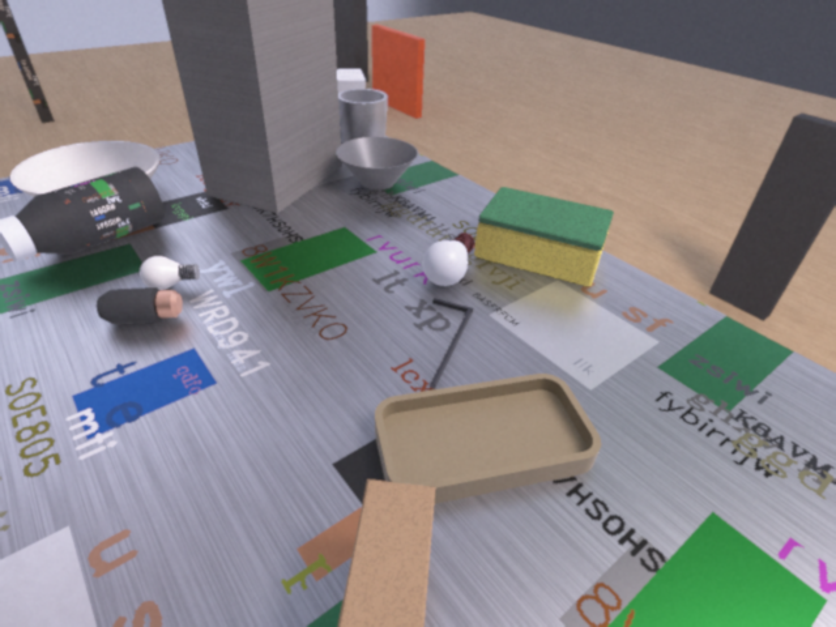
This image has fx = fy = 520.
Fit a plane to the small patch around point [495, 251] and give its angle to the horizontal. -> 90°
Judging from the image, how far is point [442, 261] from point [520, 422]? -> 0.133 meters
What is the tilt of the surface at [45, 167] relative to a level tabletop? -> 49°
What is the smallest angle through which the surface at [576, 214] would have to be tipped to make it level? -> 0°
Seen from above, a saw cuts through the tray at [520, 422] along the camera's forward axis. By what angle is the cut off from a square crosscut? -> 14°
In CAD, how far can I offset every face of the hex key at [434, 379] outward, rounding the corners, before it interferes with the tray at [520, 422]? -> 0.012 meters
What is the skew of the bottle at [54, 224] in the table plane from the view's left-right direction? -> 50°
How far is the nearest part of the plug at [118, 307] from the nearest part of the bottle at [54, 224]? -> 0.078 meters
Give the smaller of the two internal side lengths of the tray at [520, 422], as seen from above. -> 0.052 meters
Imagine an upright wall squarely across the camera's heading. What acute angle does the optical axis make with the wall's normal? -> 39°
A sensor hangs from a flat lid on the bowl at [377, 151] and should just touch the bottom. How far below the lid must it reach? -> 0.030 meters
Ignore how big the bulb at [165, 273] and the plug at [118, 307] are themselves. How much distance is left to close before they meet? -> 0.013 meters
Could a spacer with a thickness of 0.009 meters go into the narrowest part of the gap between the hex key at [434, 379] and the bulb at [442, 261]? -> yes
